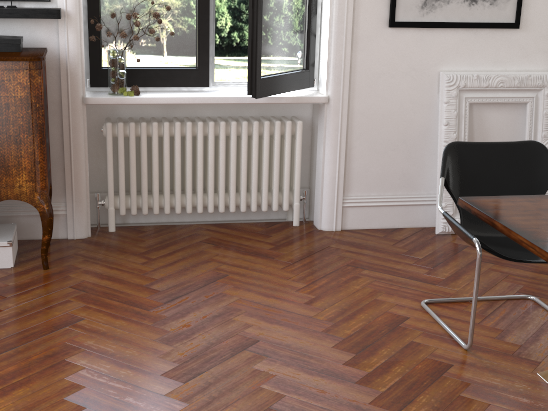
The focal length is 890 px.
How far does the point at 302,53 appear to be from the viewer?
584cm

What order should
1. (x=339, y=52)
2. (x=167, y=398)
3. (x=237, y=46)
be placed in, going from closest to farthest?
(x=167, y=398)
(x=339, y=52)
(x=237, y=46)

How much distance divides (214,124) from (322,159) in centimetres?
75

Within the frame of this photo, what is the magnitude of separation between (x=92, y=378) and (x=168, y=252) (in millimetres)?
1778

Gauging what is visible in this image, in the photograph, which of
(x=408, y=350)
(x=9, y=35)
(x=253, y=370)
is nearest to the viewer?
(x=253, y=370)

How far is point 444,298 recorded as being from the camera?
4747mm

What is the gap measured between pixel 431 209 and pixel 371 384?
8.45ft

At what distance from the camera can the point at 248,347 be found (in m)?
4.09

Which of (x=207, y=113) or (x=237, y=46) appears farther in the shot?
(x=237, y=46)

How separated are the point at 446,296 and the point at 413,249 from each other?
33.2 inches

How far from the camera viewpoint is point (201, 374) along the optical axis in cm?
380

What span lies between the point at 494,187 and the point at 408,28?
5.43ft

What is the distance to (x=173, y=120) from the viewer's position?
5858 millimetres

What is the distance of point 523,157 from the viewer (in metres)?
4.57

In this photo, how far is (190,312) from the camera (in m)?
4.49

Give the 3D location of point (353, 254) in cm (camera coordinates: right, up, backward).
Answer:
(49, -31, -551)

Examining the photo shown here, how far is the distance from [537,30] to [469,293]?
2058 mm

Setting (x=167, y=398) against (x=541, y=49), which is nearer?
(x=167, y=398)

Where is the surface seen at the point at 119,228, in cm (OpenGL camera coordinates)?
(-104, -15, -591)

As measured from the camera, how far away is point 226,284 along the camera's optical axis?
193 inches

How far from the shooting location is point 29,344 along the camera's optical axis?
4.05 metres

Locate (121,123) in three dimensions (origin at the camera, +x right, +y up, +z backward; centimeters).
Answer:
(-97, 52, -567)

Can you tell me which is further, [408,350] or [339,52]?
[339,52]
